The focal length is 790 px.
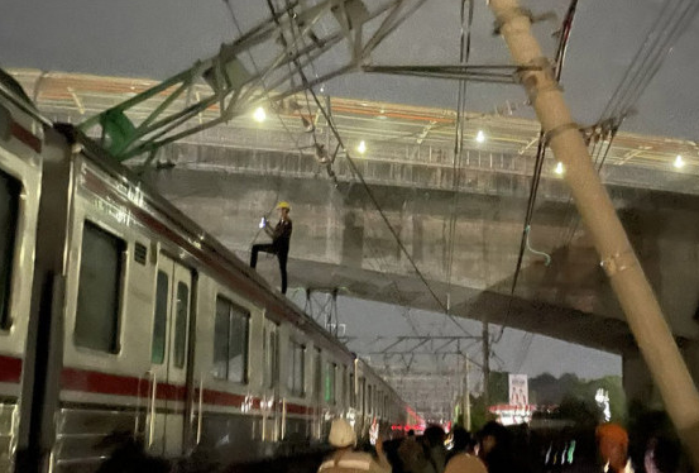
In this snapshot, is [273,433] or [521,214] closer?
[273,433]

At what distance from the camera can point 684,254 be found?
65.2 ft

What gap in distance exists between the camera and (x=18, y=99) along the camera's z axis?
3884 mm

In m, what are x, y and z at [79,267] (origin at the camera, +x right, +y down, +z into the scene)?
(-1.41, 0.16, 4.25)

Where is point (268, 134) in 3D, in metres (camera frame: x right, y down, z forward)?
(-2.02, -2.56, 20.16)

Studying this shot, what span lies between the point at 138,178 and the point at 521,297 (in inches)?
733

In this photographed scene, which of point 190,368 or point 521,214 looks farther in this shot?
point 521,214

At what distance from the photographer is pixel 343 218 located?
21390 millimetres

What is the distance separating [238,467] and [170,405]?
2.09 m

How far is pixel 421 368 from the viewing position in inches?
1848

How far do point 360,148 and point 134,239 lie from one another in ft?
51.2

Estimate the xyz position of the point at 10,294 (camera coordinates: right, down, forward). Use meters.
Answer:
(-1.55, 0.26, 3.74)

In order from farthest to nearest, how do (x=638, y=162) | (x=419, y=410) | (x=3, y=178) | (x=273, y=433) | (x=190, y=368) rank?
(x=419, y=410) → (x=638, y=162) → (x=273, y=433) → (x=190, y=368) → (x=3, y=178)

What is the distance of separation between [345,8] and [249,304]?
10.2 feet

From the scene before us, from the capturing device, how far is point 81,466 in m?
4.20

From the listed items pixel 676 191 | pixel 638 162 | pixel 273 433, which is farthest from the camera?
pixel 638 162

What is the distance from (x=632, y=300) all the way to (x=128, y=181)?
13.2 ft

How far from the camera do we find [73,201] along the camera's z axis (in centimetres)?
418

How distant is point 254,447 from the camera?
8174 mm

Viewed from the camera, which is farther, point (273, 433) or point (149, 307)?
point (273, 433)

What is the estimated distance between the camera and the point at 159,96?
2120cm

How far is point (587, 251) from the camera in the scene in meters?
21.6

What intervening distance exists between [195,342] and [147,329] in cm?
99
